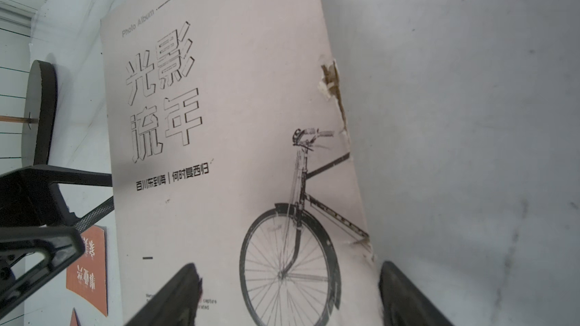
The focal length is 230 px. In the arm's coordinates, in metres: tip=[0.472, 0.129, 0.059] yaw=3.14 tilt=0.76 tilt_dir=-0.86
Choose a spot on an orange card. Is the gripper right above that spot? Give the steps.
Orange card: pixel (86, 272)
Where the gripper would land: (304, 264)
Error right in the image ~ -0.368 m
Error up in the image ~ -0.098 m
Image right, in the arm's axes = (cos(yaw), sin(yaw)) = (cos(3.14), sin(3.14)) = (-1.000, 0.002)
Image up, in the arm's axes = (-sin(yaw), cos(yaw)) = (-0.002, -1.000)
Move = error right * image right + error up * image up = -0.368 * (-1.000, 0.002) + (-0.098) * (-0.002, -1.000) = (0.368, 0.097) m
Target = tip + move = (0.472, 0.129) + (0.368, 0.097) = (0.840, 0.226) m
Length of the move = sqrt(0.368**2 + 0.097**2) = 0.381 m
Lined up (within 0.02 m)? 0.381 >= 0.02, so no
